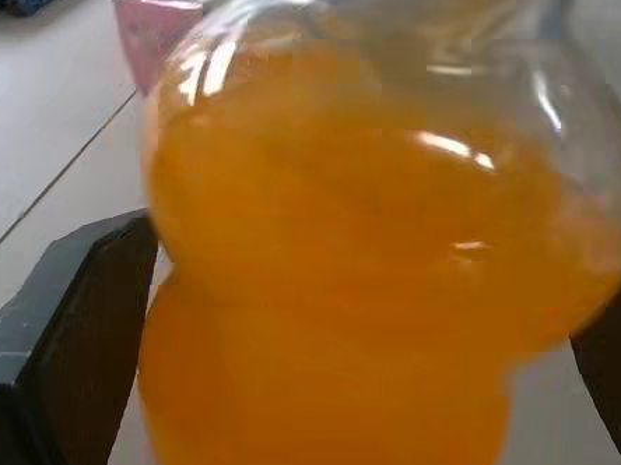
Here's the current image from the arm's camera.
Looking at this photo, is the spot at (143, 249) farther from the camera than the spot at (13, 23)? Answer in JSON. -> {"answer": false}
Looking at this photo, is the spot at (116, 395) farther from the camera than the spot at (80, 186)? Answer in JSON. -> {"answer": false}
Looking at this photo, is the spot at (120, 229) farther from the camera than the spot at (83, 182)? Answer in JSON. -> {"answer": false}
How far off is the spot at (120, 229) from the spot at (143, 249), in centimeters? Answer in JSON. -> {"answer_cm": 0.7}
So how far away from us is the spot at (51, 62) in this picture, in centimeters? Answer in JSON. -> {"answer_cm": 28.1}
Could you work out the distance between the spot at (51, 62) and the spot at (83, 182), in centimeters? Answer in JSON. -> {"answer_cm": 10.4}
